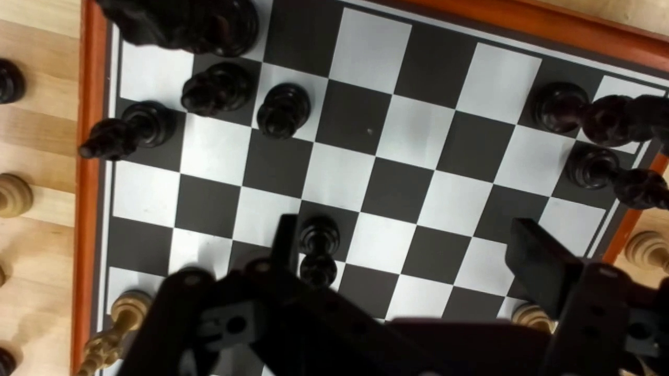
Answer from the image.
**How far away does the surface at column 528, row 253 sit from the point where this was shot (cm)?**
Somewhere near 14.5 centimetres.

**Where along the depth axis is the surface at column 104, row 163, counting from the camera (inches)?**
Roughly 9.5 inches.

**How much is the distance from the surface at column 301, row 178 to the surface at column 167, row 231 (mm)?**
Somewhere around 98 millimetres.

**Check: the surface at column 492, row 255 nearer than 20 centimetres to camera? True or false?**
false

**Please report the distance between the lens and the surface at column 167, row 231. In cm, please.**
Approximately 25.7 centimetres.

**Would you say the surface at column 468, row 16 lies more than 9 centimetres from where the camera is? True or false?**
true

